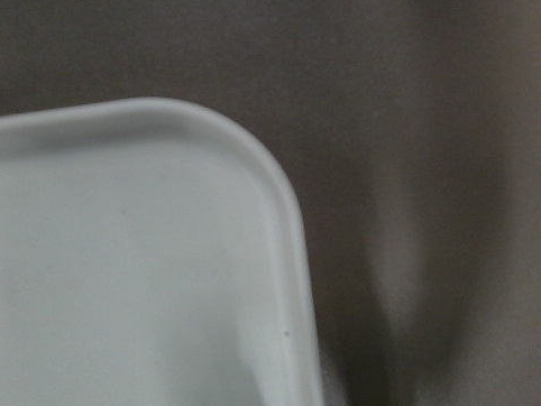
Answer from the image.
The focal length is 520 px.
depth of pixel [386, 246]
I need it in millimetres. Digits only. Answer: 141
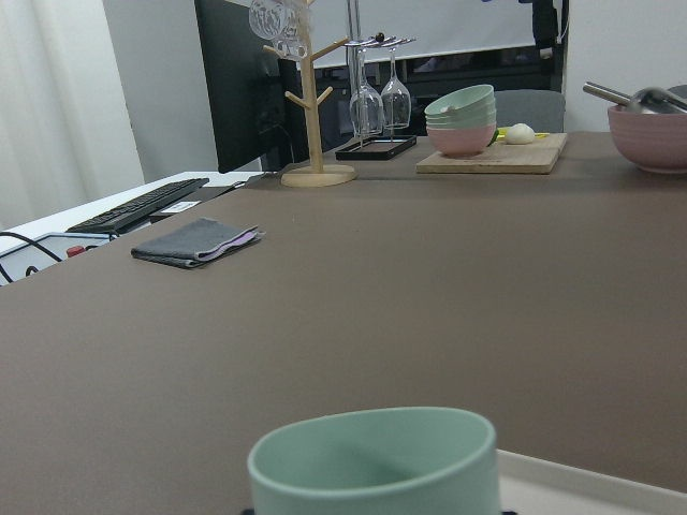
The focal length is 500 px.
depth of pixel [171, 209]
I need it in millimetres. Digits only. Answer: 1008
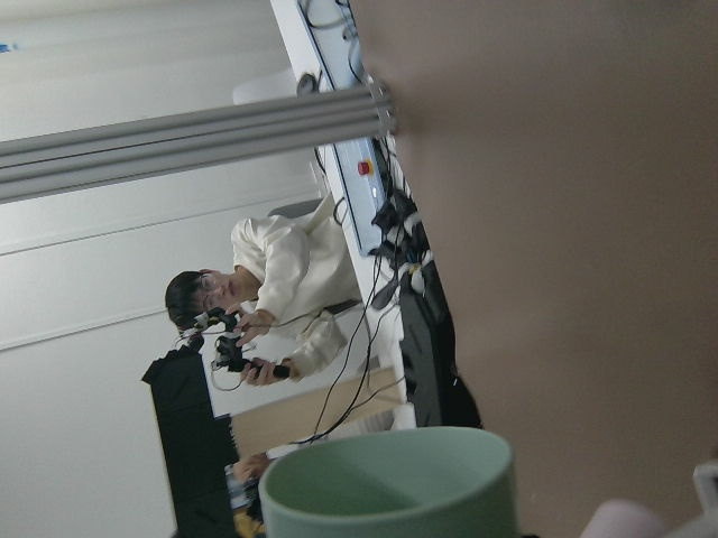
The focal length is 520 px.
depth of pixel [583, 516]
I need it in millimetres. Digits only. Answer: 516
